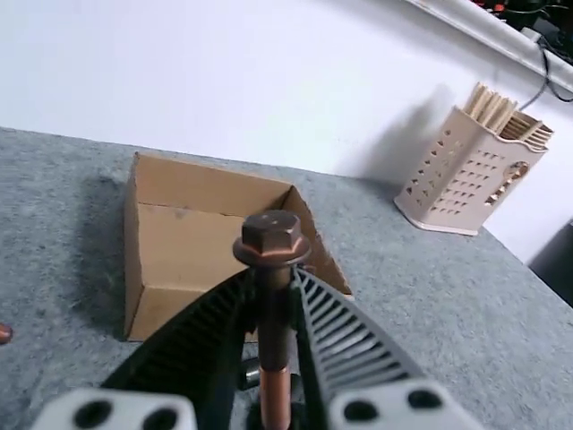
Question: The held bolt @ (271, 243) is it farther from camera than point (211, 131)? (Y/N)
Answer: N

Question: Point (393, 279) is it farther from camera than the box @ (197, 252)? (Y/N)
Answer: Y

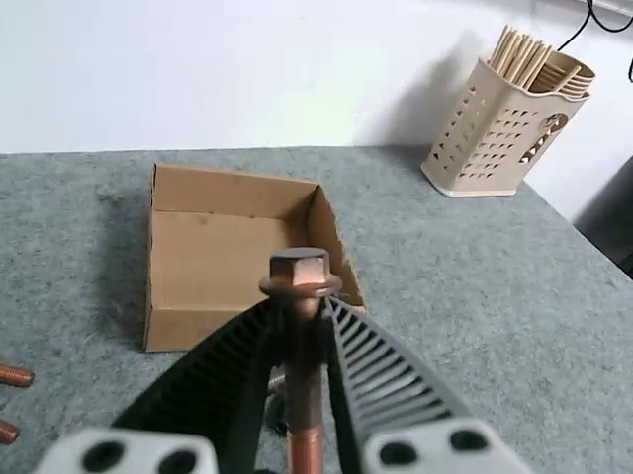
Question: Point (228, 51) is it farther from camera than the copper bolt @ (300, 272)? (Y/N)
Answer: Y

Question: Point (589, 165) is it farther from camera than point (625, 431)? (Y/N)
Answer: Y

